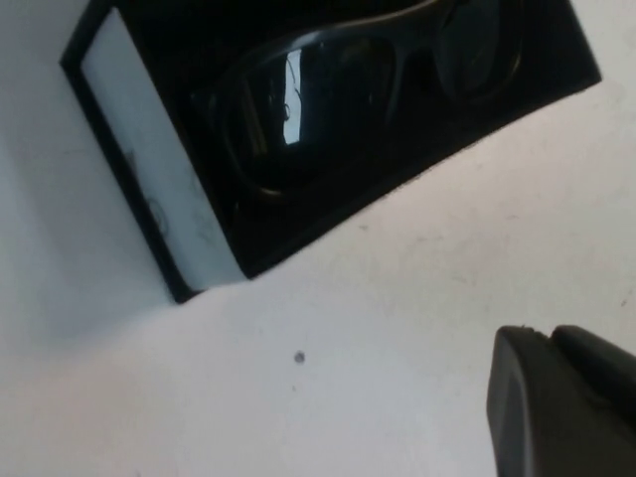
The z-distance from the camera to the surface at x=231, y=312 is 16.3 centimeters.
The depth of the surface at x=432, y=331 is 20.1 centimeters.
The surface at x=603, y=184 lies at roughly 26.8 centimeters from the camera.
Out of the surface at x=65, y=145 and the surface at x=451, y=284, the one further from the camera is the surface at x=451, y=284.
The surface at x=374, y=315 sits 18.9 centimeters from the camera.
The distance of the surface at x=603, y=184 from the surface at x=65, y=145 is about 22.3 centimeters.
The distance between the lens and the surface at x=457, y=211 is 21.5 centimeters.
